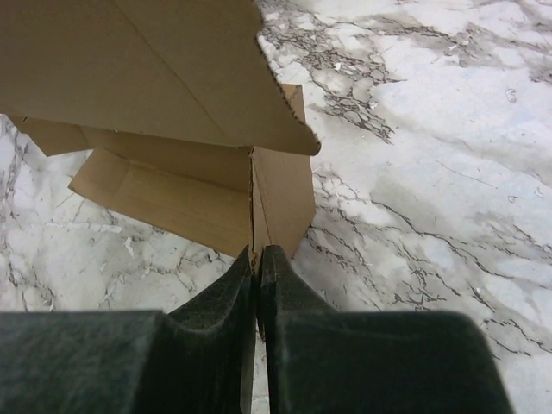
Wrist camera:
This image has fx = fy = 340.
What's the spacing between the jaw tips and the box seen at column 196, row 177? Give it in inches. about 4.8 in
